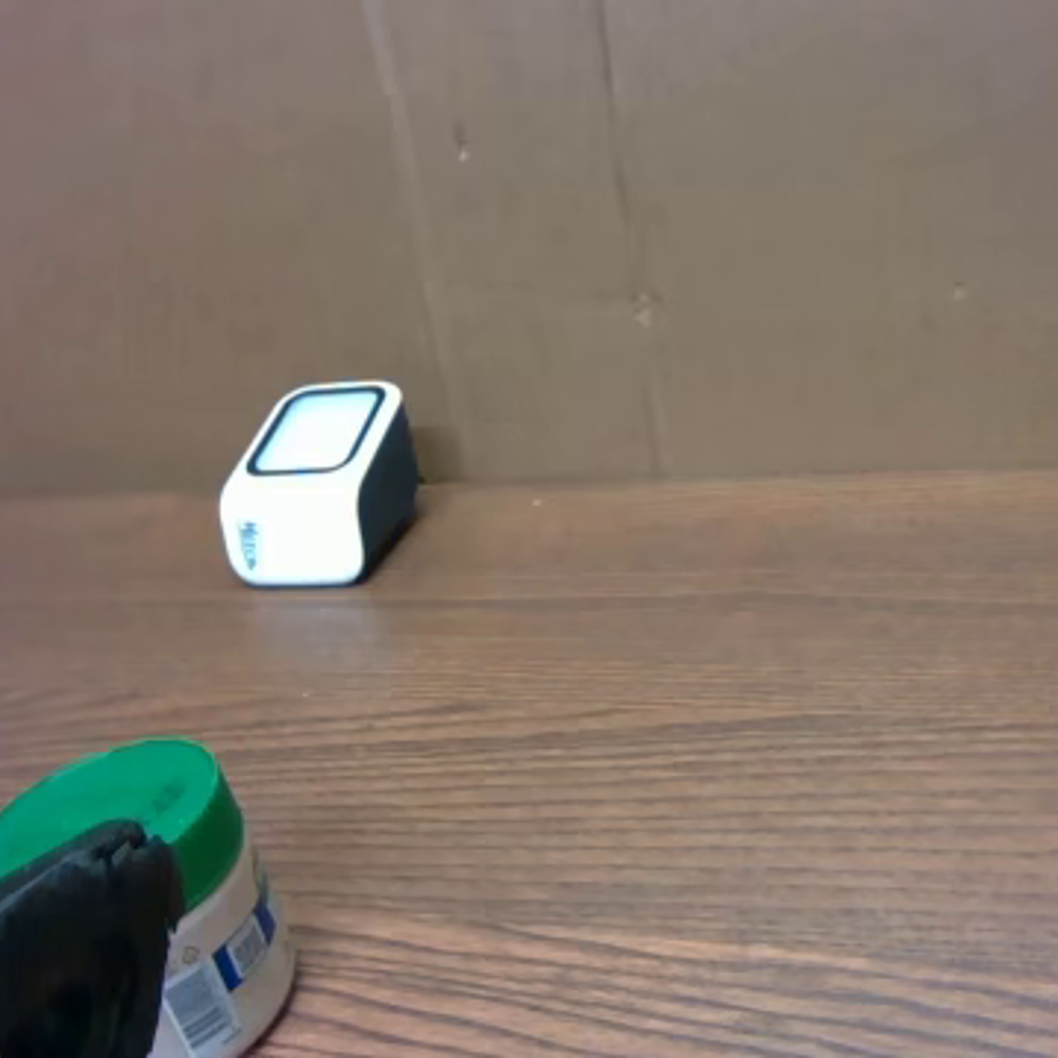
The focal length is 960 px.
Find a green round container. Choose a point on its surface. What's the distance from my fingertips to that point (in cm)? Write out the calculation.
Where the fingertips would meet: pixel (662, 875), depth ≈ 9.5 cm
Green round container: pixel (154, 780), depth ≈ 27.8 cm
Forward = object depth - fingertip depth = 27.8 - 9.5 = 18.3 cm
Right of the fingertips ≈ -14.9 cm
Down from the fingertips ≈ 4.0 cm
Straight-line distance = √(forward² + right² + down²) = √(18.3² + (-14.9)² + 4.0²) = 23.9 cm
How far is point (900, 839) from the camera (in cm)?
33.6
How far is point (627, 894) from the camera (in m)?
0.33
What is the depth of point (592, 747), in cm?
40.3
